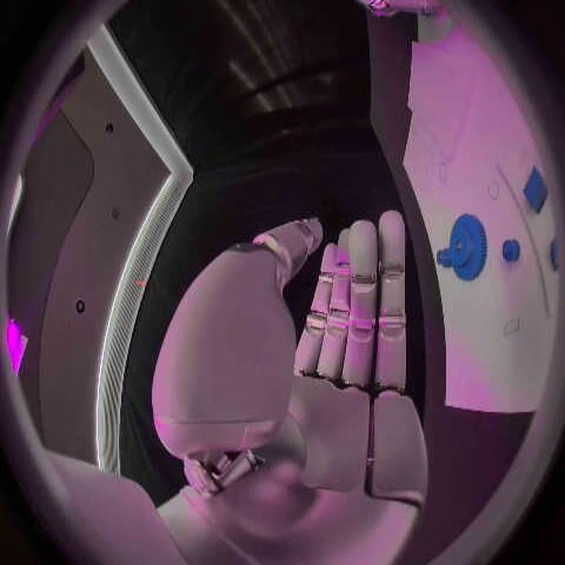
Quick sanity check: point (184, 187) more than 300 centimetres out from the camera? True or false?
false
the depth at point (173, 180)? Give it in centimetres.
~131 centimetres
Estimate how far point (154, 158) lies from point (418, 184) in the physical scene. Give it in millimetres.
~2007 millimetres
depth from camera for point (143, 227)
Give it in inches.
~44 inches
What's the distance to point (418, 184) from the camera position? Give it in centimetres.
~21 centimetres
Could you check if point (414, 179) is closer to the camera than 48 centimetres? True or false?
true
